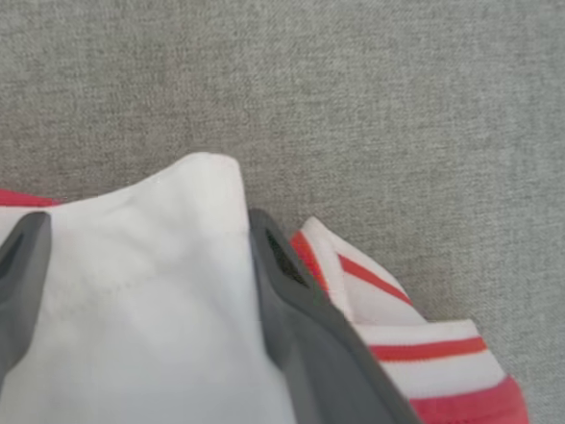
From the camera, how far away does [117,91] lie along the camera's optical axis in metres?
0.12

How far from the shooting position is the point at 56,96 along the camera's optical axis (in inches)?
4.48

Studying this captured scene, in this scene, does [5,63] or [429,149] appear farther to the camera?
[429,149]

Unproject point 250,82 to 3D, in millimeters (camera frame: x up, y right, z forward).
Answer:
(35, -9, 129)

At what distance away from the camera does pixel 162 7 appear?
0.12 m

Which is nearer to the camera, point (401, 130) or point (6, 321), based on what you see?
point (6, 321)

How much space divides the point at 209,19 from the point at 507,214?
102 millimetres

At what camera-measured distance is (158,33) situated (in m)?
0.12

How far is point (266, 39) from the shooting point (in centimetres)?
12.9

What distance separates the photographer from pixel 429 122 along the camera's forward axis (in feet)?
0.48

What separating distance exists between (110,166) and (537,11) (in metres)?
0.13

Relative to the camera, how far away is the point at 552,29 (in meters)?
0.15

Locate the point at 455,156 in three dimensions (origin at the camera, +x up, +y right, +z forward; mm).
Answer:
(16, 47, 149)

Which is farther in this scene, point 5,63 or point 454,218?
point 454,218

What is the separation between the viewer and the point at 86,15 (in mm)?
114

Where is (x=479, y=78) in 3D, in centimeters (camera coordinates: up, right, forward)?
(3.8, 5.4, 14.9)

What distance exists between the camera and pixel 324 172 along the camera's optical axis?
13.8cm

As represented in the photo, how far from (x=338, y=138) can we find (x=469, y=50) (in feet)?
0.15

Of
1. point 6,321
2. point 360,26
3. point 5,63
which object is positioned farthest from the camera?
point 360,26

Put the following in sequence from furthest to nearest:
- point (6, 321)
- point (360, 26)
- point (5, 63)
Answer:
point (360, 26), point (5, 63), point (6, 321)

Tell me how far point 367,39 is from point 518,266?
81mm

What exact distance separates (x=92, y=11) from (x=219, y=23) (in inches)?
1.32

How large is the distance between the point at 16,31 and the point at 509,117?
5.48 inches
